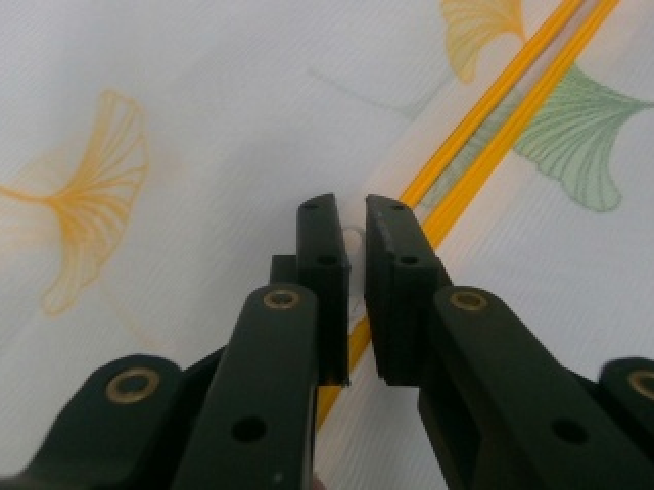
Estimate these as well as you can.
(1) Which is the more distant of point (x=565, y=29) and point (x=372, y=252)?
Solution: point (x=565, y=29)
(2) For this image, determine the depth of the orange zipper seen at (x=489, y=107).
Solution: 0.128 m
(3) Estimate how far point (x=344, y=84) lies from the orange zipper seen at (x=489, y=107) in the physical scene.
Solution: 0.042 m
(4) depth from camera for point (x=84, y=111)
Solution: 0.121 m
(5) Say the depth of point (x=344, y=84).
Solution: 0.128 m
(6) In this picture, how far from the camera is point (x=289, y=186)?
Solution: 0.120 m
(7) Now find how far point (x=289, y=186) is from point (x=209, y=141).
Solution: 0.026 m
(8) please estimate depth for point (x=209, y=141)
Solution: 0.122 m
